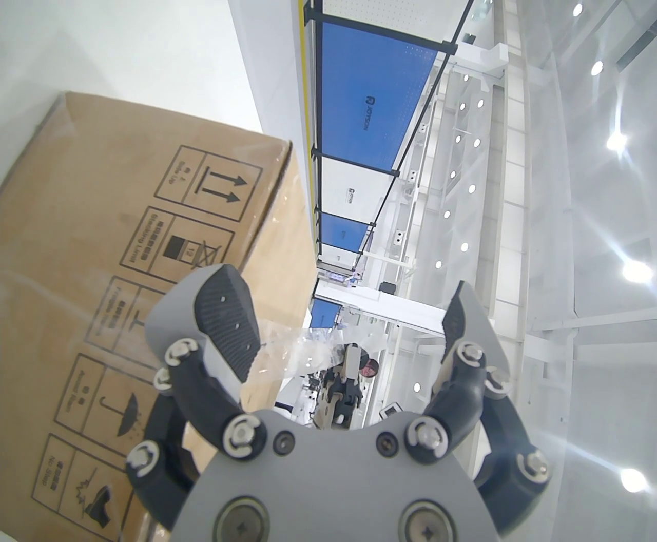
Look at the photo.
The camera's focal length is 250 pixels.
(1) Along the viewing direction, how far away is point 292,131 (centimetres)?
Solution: 226.9
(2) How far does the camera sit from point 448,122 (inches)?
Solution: 261.7
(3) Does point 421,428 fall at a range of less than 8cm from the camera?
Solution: yes
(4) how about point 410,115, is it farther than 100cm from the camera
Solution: yes
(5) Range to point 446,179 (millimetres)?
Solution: 6538
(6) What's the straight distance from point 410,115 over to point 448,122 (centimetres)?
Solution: 564.7
